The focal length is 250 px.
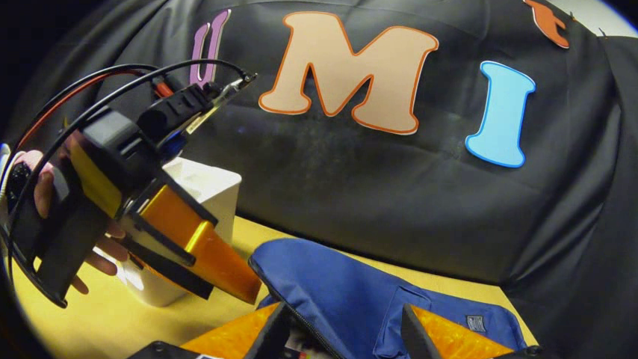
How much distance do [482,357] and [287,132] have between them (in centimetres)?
58.9

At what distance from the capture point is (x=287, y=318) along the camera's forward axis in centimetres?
13.3

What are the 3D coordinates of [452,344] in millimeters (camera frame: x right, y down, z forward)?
(60, 86, 73)

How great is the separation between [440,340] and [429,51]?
1.957 feet

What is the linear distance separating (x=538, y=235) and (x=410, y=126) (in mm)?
492

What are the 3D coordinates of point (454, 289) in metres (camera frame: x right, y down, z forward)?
(0.334, 0.308, 0.465)

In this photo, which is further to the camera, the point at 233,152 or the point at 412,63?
the point at 233,152

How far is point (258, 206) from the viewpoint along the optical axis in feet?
2.160

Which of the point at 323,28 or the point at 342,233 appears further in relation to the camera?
the point at 342,233

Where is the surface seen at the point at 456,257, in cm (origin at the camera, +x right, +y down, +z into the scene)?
(35.6, 22.6, 51.5)

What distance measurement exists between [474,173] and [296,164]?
433 mm

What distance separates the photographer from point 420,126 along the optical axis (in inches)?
19.37

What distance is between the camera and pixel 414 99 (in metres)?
0.481

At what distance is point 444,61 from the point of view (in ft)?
1.447

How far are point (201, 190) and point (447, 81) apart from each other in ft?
1.857

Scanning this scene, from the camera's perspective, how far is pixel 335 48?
47.4 cm

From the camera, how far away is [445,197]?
1.648ft

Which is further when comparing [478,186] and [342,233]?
[342,233]

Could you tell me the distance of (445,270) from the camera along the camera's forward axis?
52.9cm

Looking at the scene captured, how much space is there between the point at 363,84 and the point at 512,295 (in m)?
0.800

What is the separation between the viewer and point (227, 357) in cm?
7.0
